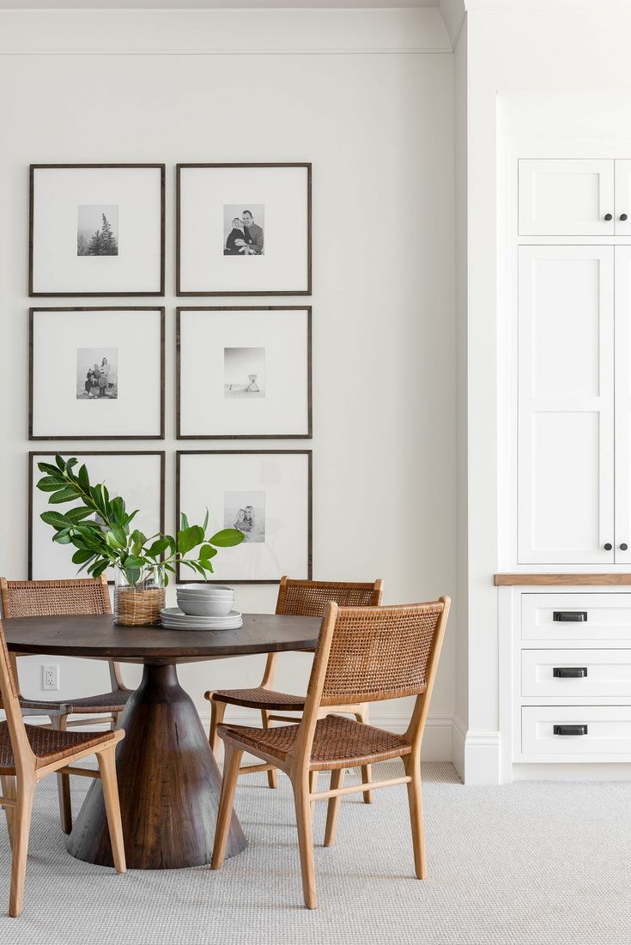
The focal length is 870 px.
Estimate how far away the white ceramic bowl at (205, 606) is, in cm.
267.4
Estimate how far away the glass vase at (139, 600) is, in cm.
274.0
